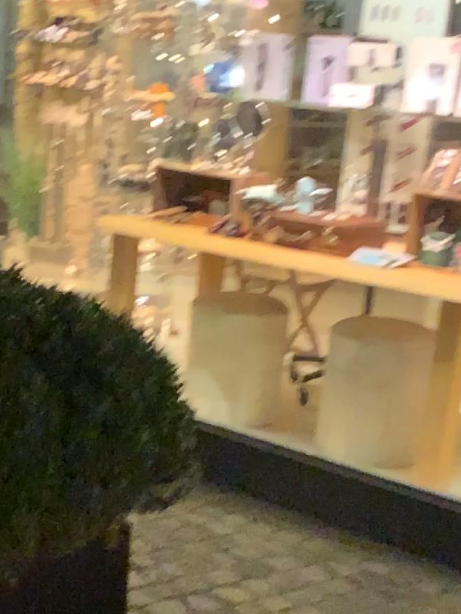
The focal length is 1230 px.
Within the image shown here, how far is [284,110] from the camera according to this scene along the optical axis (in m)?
5.01

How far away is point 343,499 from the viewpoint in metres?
3.78

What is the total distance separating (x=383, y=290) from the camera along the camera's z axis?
4438mm

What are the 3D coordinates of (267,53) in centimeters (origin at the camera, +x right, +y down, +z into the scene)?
(14, -97, 487)

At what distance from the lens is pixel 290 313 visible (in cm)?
479

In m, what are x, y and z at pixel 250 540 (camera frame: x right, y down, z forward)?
(0.06, 0.68, 3.55)

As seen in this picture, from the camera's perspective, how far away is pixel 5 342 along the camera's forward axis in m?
1.99

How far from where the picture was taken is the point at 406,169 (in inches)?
184

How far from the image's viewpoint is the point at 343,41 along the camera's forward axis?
4.82 metres

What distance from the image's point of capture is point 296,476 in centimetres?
391

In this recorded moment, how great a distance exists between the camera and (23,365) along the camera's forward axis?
1.98m
